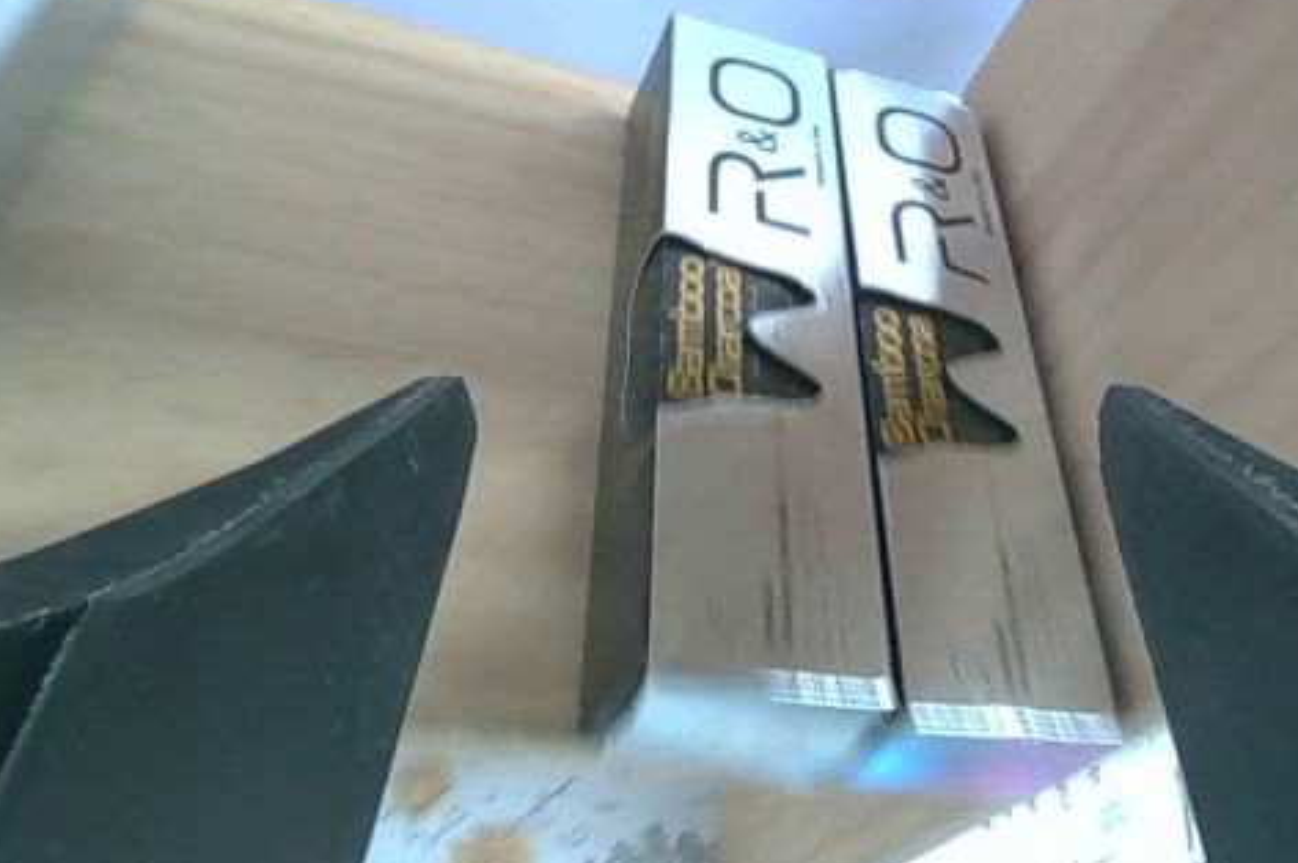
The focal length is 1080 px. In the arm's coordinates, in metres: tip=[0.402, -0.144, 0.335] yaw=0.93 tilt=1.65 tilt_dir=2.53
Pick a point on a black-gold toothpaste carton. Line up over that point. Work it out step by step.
Black-gold toothpaste carton: at (738, 652)
Spot straight below the gripper: (653, 599)
Gap right in the picture ≈ 0.016 m
Gap up in the picture ≈ -0.007 m
Picture right, in the arm's axes = (cos(yaw), sin(yaw)) = (cos(0.93), sin(0.93)) = (0.598, 0.802)
Picture up, in the arm's axes = (-sin(yaw), cos(yaw)) = (-0.802, 0.598)
Move = gap right * picture right + gap up * picture up = 0.016 * (0.598, 0.802) + (-0.007) * (-0.802, 0.598) = (0.015, 0.009) m
Target = tip + move = (0.402, -0.144) + (0.015, 0.009) = (0.417, -0.135) m
Length of the move = sqrt(0.015^2 + 0.009^2) = 0.017 m
Lined up before the move (within 0.02 m)? 0.017 < 0.02, so yes
